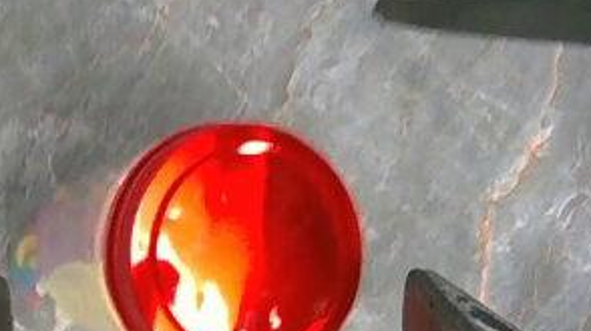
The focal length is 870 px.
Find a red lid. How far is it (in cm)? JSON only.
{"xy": [234, 227], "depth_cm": 19.7}
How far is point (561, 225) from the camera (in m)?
0.415
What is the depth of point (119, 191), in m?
0.201
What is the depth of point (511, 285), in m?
0.399
